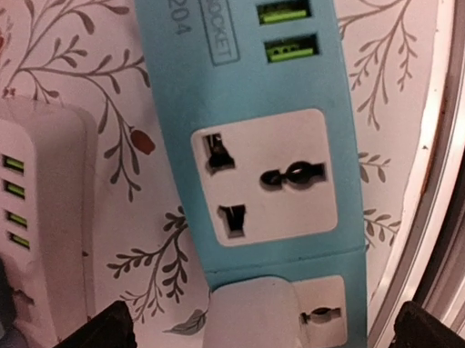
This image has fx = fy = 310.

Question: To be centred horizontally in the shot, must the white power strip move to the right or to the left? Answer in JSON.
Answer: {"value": "right"}

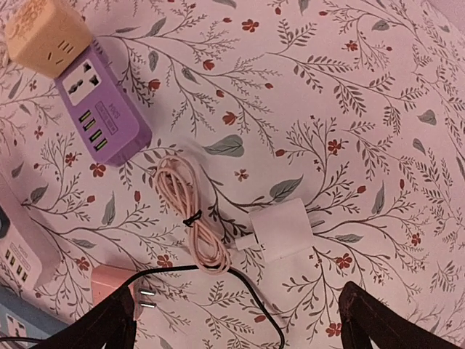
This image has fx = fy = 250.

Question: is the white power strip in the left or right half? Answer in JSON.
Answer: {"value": "left"}

